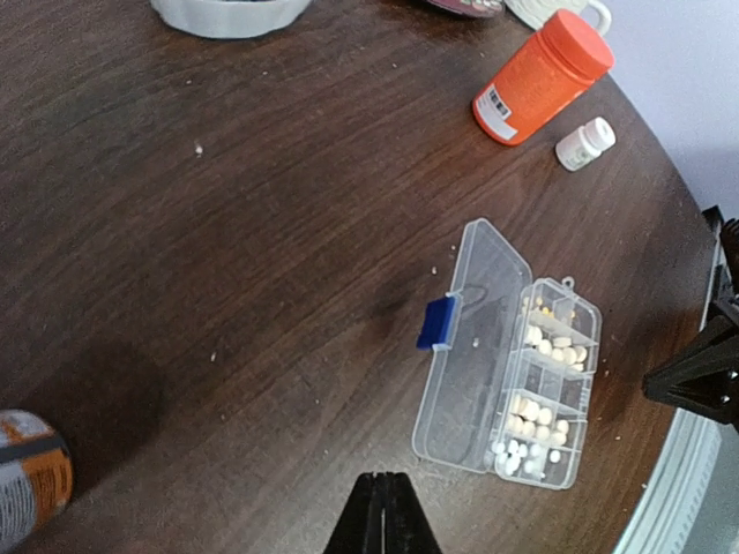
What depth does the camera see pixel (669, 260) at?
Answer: About 34.8 cm from the camera.
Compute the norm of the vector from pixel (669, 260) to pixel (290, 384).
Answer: approx 40.7 cm
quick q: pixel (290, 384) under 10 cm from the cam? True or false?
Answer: False.
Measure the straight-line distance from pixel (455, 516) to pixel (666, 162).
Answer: approx 51.9 cm
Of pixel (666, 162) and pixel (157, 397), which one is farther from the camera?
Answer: Pixel (666, 162) lies farther out.
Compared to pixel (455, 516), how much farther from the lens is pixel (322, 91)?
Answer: That's about 3.9 cm.
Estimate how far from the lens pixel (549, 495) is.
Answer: 21.7 cm or so.
